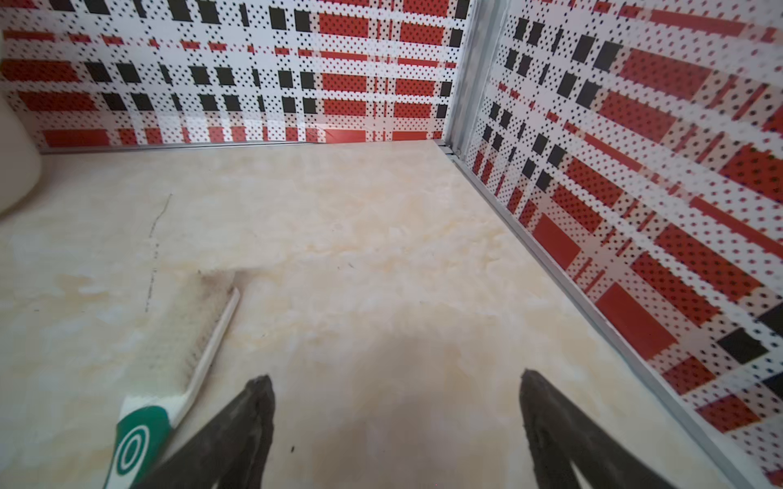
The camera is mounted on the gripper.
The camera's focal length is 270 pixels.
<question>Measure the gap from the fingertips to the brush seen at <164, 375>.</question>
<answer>17.4 centimetres</answer>
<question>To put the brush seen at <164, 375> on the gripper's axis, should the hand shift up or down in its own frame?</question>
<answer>down</answer>
